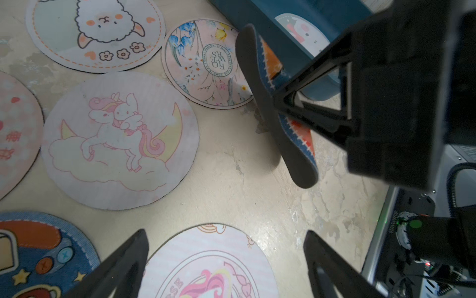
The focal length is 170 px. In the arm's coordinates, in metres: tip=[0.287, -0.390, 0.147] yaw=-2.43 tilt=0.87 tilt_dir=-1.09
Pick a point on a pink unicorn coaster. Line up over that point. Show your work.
Pink unicorn coaster: pixel (210, 262)
Going straight down, the gripper lands at: (204, 225)
Offset right in the picture ≈ 0.010 m
Offset up in the picture ≈ -0.038 m
Picture right, in the arm's axes = (cos(yaw), sin(yaw)) = (cos(-2.43), sin(-2.43)) = (-0.757, -0.653)
Picture up, in the arm's axes = (-sin(yaw), cos(yaw)) = (0.653, -0.757)
Move = offset right * picture right + offset up * picture up = 0.010 * (-0.757, -0.653) + (-0.038) * (0.653, -0.757) = (-0.032, 0.022) m
New position = tip + move = (0.287, -0.390) + (-0.032, 0.022) = (0.255, -0.368) m
Distance to move = sqrt((-0.032)^2 + 0.022^2) = 0.039 m
Lined up to begin with (within 0.02 m)? 0.039 >= 0.02, so no
